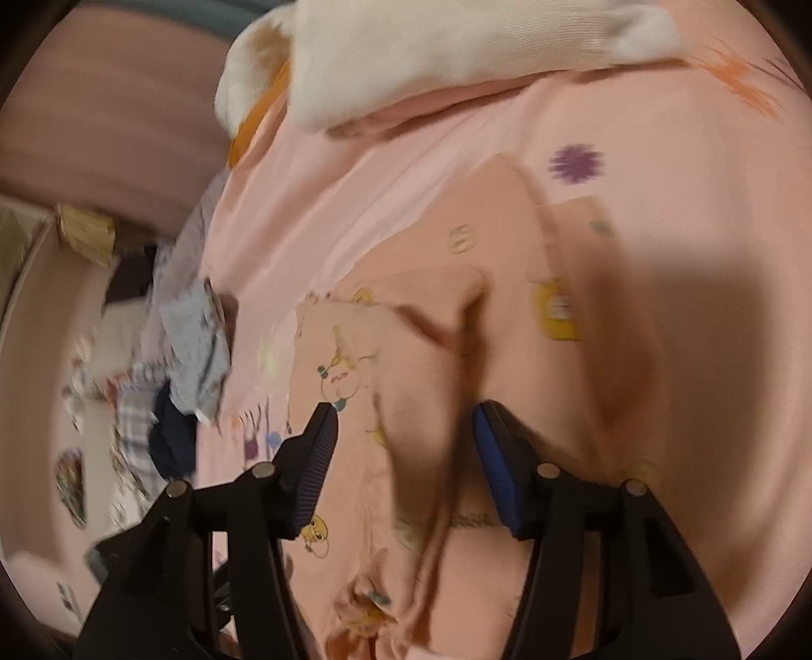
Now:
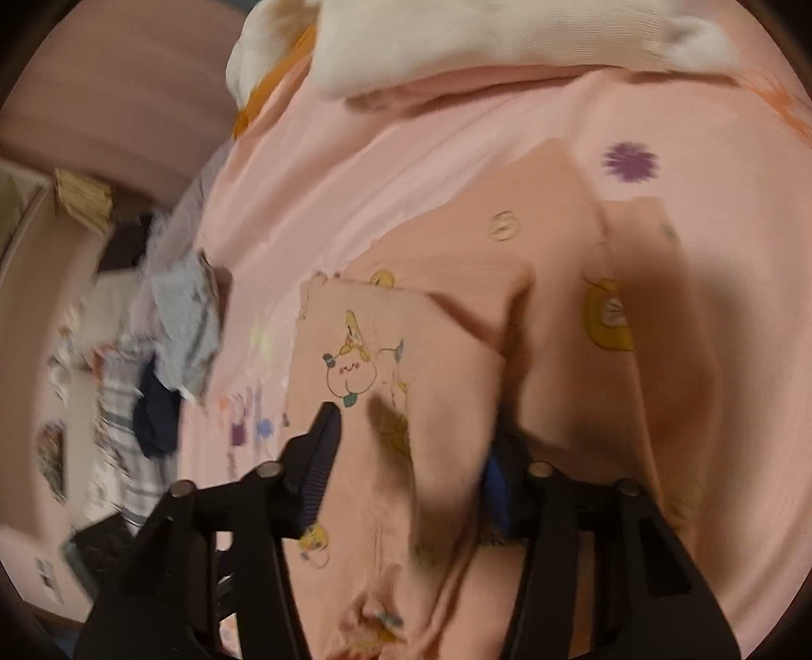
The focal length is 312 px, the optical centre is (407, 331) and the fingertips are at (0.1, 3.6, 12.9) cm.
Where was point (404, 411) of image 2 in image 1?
[382, 411]
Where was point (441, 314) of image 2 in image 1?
[406, 324]
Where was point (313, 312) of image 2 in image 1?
[307, 330]
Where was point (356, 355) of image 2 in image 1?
[344, 365]
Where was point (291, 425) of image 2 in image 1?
[292, 432]
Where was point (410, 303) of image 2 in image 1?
[382, 317]
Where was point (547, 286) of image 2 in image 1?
[501, 289]
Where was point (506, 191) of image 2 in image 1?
[463, 206]
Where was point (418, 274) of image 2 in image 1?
[392, 289]
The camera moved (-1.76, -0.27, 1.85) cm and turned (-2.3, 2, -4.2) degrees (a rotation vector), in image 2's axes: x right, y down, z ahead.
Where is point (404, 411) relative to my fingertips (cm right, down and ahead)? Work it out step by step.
Match in image 1: (382, 411)
Lens distortion: small
Corrected for the turn = (382, 411) rotated by (2.3, -2, 4.2) degrees = (366, 396)
Shift in x = 366 - 404 = -38 px
Pixels from centre = 366 - 407 = -41 px
Depth = (focal length * move right - pixels from centre * move ahead) / shift = (312 * (-1.76) - (-41) * 1.85) / (-38) = (-549.12 - (-75.85)) / (-38) = -473.27 / (-38) = 12.5 cm
Right of the camera = (x - centre x) * depth / focal length = (404 - 407) * 12.5 / 312 = -0.1 cm
Down from the camera = (y - centre y) * depth / focal length = (411 - 331) * 12.5 / 312 = 3.2 cm
From the fingertips = (right, down, depth) - fingertips = (-0.1, 3.2, 12.5) - (0.1, 3.6, 12.9) = (-0.2, -0.4, -0.4) cm
Between the fingers? yes
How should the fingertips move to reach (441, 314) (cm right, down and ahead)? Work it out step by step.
Match in image 1: (406, 324)
Lens distortion: small
Corrected for the turn = (406, 324) rotated by (2.3, -2, 4.2) degrees = (396, 311)
Shift in x = 396 - 441 = -45 px
Pixels from centre = 396 - 407 = -11 px
Depth = (focal length * move right - pixels from centre * move ahead) / shift = (312 * (-1.76) - (-11) * 1.85) / (-45) = (-549.12 - (-20.35)) / (-45) = -528.77 / (-45) = 11.8 cm
Right of the camera = (x - centre x) * depth / focal length = (441 - 407) * 11.8 / 312 = 1.3 cm
Down from the camera = (y - centre y) * depth / focal length = (314 - 331) * 11.8 / 312 = -0.6 cm
From the fingertips = (right, down, depth) - fingertips = (1.3, -0.6, 11.8) - (0.1, 3.6, 12.9) = (1.2, -4.2, -1.1) cm
Between the fingers? no
